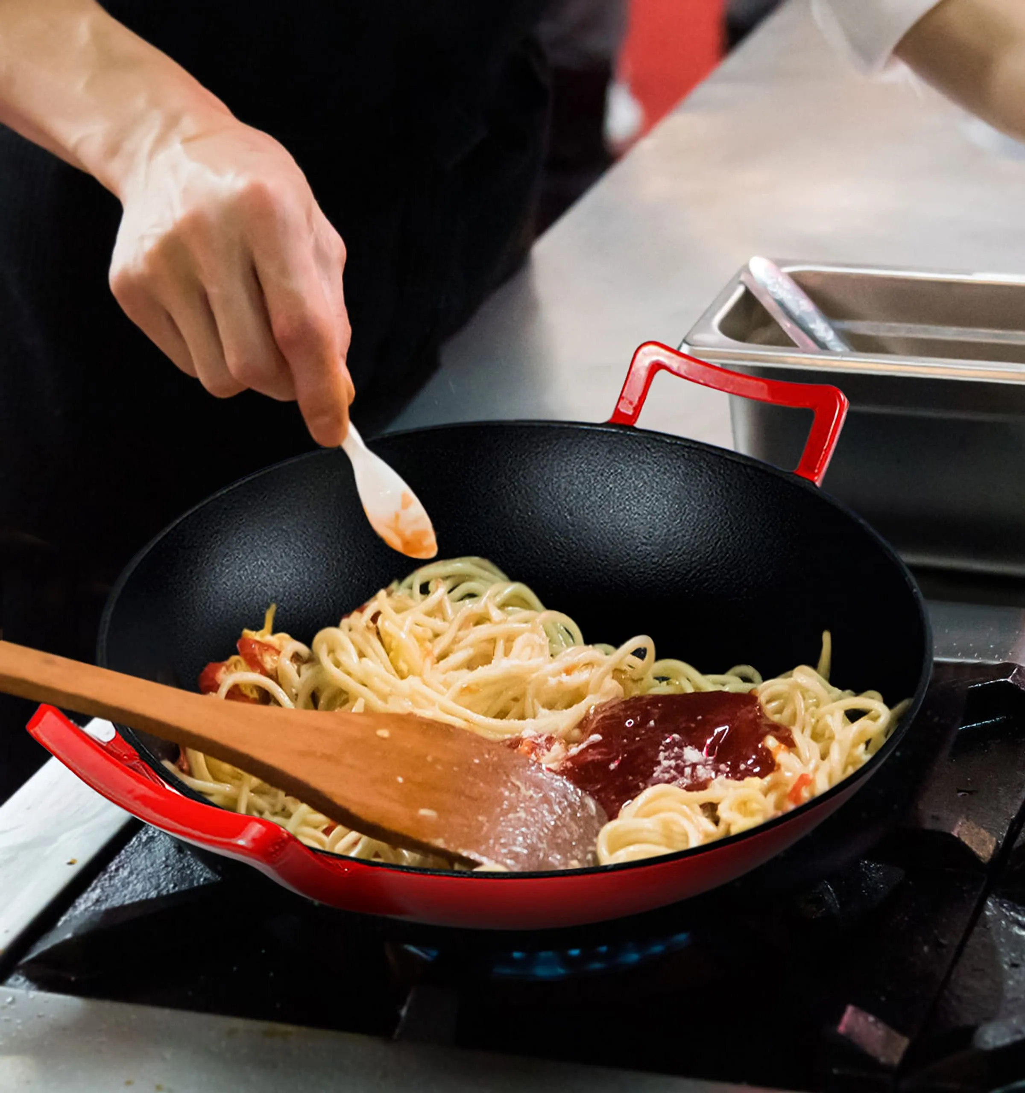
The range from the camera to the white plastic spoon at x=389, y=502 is 0.797m.
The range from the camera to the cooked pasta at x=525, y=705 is 0.822m.
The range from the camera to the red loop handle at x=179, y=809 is 0.611m.
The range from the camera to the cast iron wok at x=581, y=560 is 0.874m.
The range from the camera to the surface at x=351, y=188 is 1.053m.
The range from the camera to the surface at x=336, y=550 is 0.864m.
